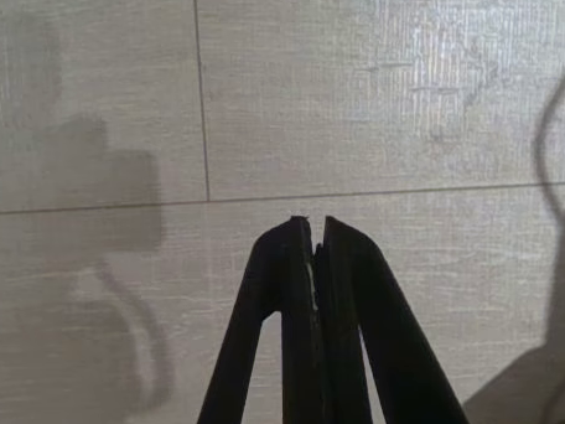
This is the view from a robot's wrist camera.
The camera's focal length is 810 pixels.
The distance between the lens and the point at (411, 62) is 18.7 inches.
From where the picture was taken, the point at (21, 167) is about 18.9 inches away.
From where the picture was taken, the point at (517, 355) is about 20.2 inches away.
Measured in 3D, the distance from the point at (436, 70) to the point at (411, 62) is 0.6 inches.
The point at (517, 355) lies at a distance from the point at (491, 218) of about 3.6 inches.
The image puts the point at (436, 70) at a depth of 18.8 inches.
